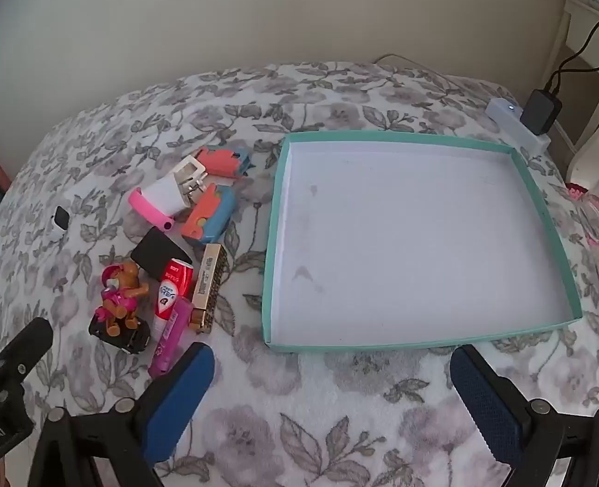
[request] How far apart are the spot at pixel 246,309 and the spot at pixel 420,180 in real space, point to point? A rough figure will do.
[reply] 224 mm.
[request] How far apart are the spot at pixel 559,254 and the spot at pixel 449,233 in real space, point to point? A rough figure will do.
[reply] 129 mm.
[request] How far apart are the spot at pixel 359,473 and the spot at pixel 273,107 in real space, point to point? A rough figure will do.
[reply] 451 mm.
